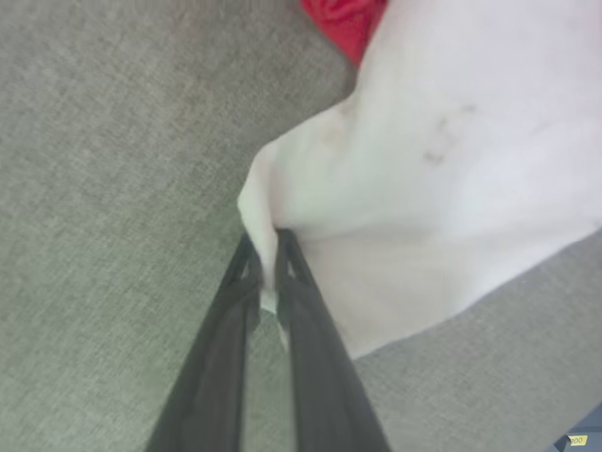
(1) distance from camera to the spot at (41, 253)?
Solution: around 86 millimeters
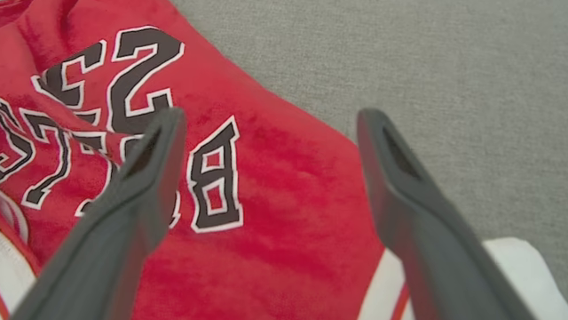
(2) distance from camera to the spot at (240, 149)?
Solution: around 219 millimeters
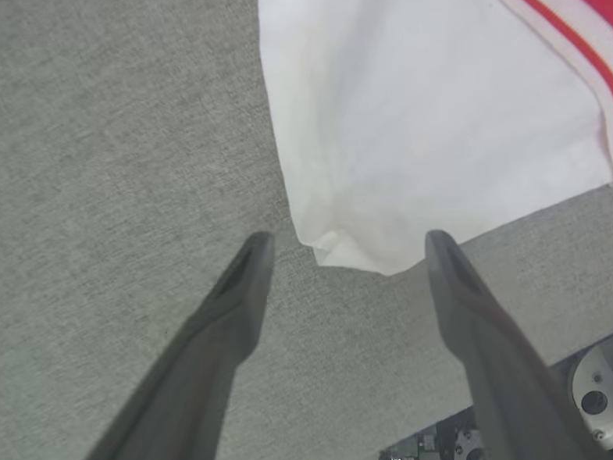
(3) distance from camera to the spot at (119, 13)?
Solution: around 143 millimeters
